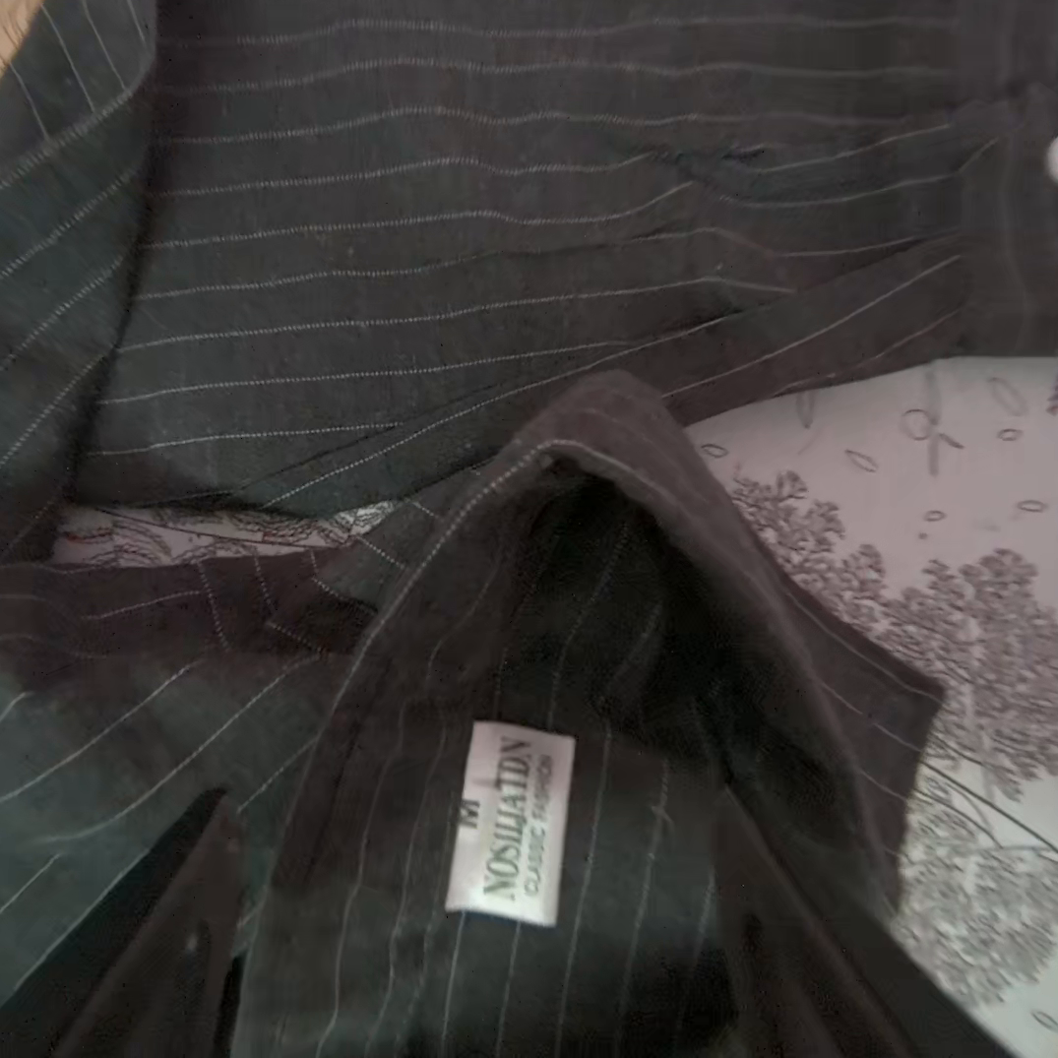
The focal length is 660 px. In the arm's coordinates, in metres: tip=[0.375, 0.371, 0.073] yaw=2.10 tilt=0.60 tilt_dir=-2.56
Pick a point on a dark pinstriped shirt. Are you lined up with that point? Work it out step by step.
Dark pinstriped shirt: pixel (380, 211)
Spot straight below the gripper: (478, 734)
Gap right in the picture ≈ -0.021 m
Gap up in the picture ≈ 0.110 m
Picture right, in the arm's axes = (cos(yaw), sin(yaw)) = (cos(2.10), sin(2.10)) = (-0.505, 0.863)
Picture up, in the arm's axes = (-sin(yaw), cos(yaw)) = (-0.863, -0.505)
Move = gap right * picture right + gap up * picture up = -0.021 * (-0.505, 0.863) + 0.110 * (-0.863, -0.505) = (-0.084, -0.074) m
Goal = tip + move = (0.375, 0.371) + (-0.084, -0.074) = (0.291, 0.297) m
Length of the move = sqrt((-0.084)^2 + (-0.074)^2) = 0.112 m
Lined up (within 0.02 m)? 0.112 >= 0.02, so no
